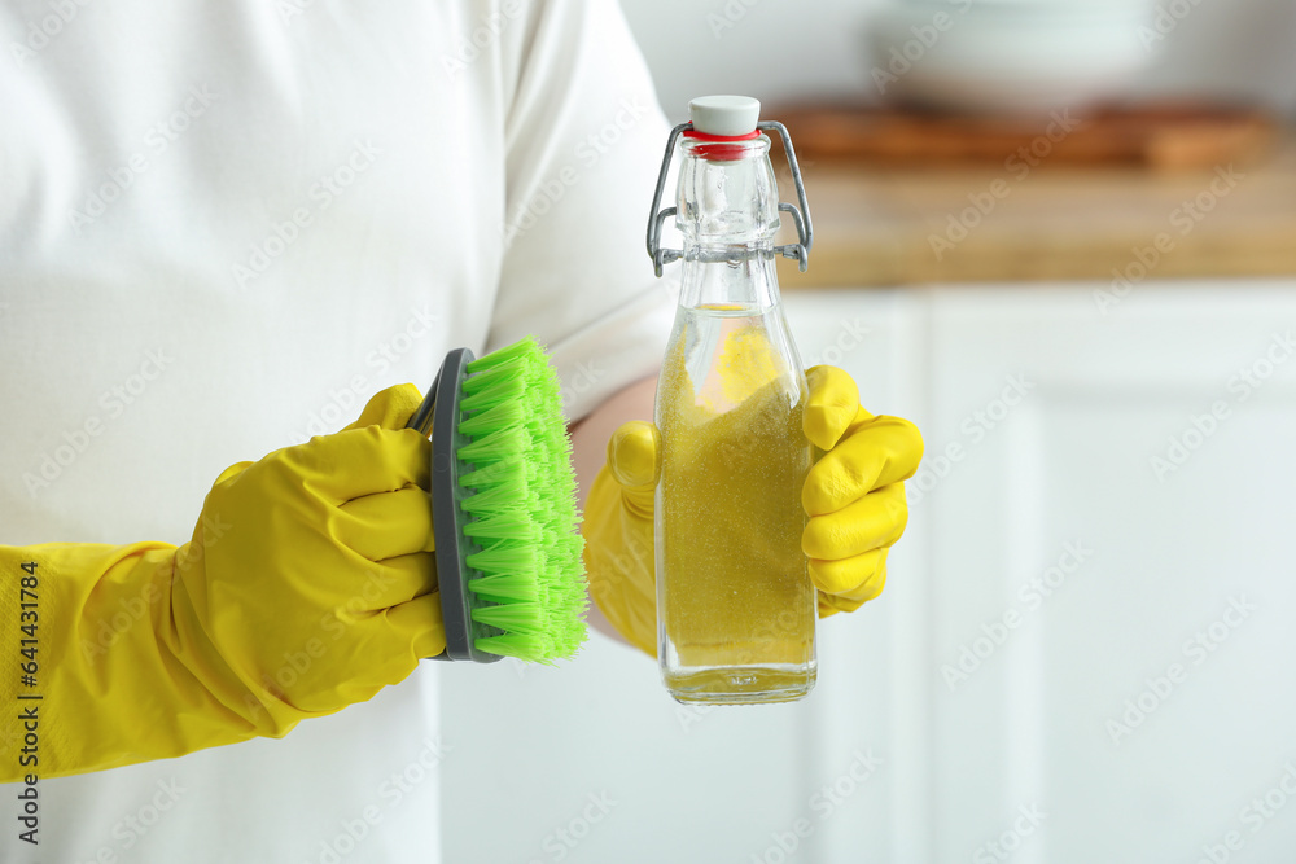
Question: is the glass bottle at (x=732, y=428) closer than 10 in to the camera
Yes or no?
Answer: No.

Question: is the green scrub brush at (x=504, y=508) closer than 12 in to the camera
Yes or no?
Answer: No.

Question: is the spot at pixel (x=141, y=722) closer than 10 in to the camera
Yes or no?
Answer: No.

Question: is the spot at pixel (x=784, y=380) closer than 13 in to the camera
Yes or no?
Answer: No.

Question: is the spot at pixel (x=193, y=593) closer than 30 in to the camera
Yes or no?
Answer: Yes.

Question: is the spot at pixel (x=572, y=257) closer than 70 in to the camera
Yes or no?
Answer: Yes.

